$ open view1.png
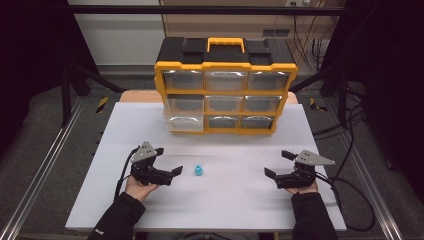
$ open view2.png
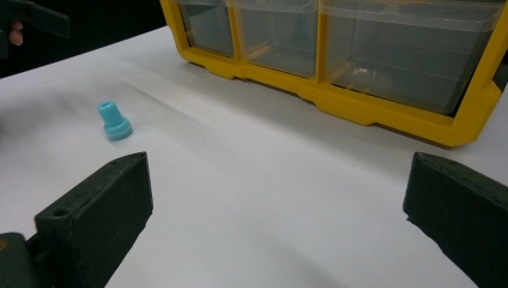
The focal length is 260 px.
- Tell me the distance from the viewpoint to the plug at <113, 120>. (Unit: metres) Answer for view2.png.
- Approx. 0.261 m
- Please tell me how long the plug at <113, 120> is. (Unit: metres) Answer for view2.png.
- Approx. 0.039 m
